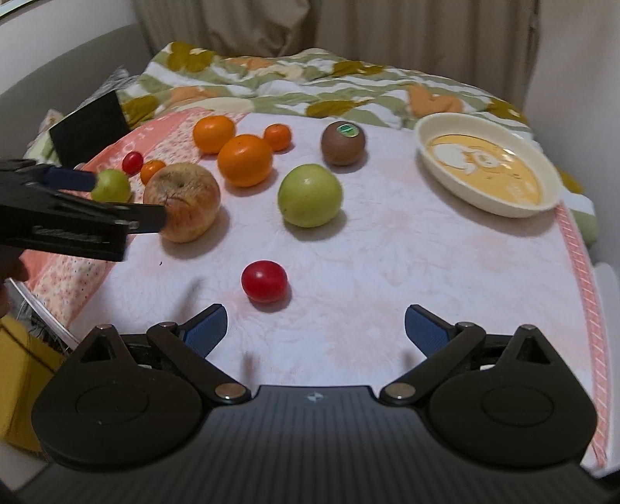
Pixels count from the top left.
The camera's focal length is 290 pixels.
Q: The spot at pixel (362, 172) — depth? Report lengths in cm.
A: 30.8
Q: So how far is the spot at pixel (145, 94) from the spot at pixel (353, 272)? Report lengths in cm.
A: 120.8
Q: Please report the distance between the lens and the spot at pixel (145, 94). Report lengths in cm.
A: 94.8
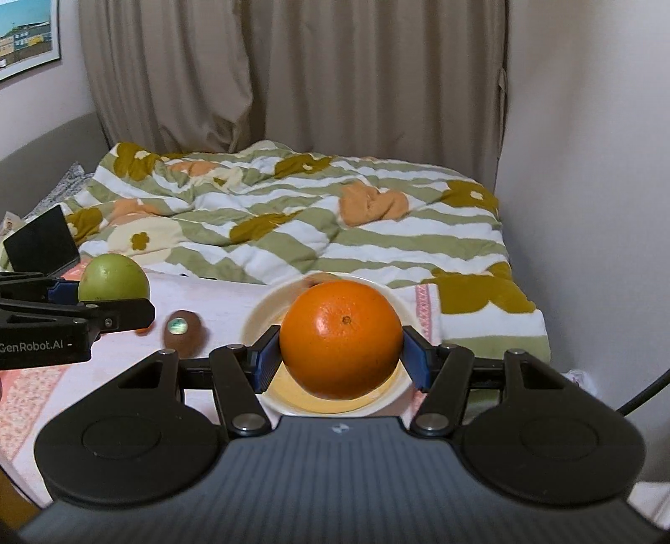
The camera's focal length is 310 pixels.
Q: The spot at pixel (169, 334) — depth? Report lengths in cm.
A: 31.6
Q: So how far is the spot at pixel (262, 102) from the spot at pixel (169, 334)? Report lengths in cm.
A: 128.8
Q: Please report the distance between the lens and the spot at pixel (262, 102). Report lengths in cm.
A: 129.9
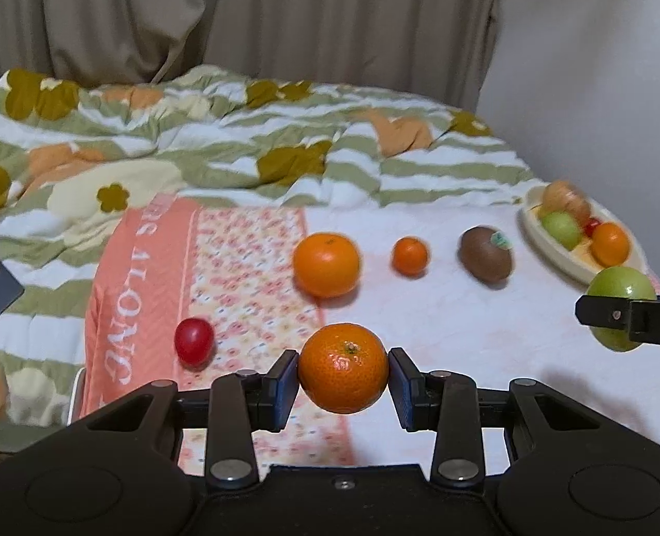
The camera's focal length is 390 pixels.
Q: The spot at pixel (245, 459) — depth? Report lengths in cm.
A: 6.6
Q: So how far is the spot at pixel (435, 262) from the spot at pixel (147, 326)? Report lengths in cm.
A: 27.0
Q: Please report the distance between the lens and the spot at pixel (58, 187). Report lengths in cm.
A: 61.4
